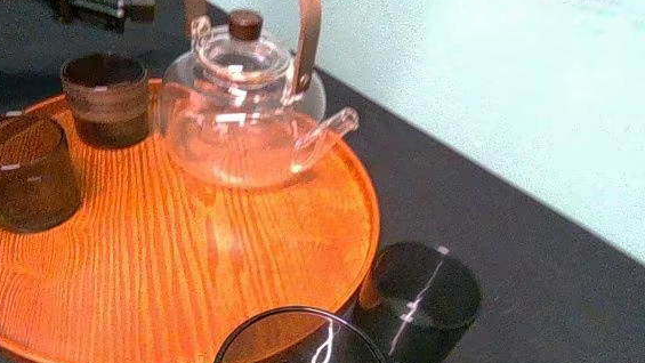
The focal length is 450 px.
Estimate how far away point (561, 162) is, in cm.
40.2
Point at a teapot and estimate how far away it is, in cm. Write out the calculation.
Pixel: (242, 124)
Endpoints: (258, 13), (258, 187)
Size in the image = 187 − 13 = 174 px
Actual size ≈ 13.0 cm
Distance = focal length × actual size / size in the image = 450 × 13.0 / 174 = 33.6 cm
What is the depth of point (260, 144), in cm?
34.3
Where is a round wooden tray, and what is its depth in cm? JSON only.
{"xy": [123, 298], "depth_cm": 29.1}
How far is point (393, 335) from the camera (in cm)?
25.3
